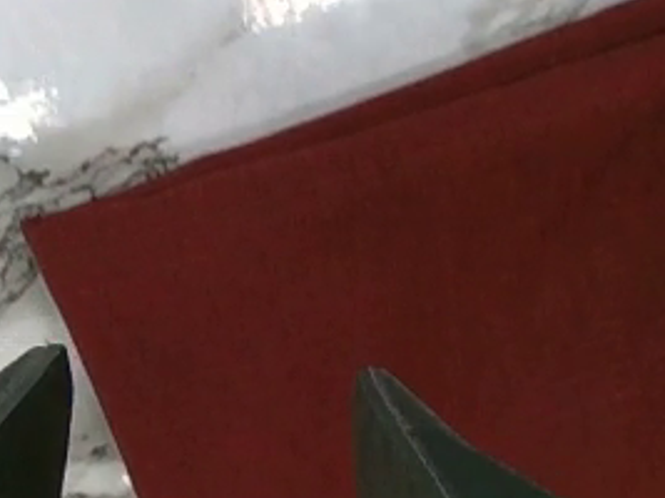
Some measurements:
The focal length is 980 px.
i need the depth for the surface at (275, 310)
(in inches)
That's 9.5 in.
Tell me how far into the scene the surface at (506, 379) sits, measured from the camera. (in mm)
The camera is 258 mm from the surface at (506, 379).
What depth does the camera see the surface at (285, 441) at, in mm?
Looks like 247 mm.
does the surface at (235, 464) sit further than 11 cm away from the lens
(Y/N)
Y
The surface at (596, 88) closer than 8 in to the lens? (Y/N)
N
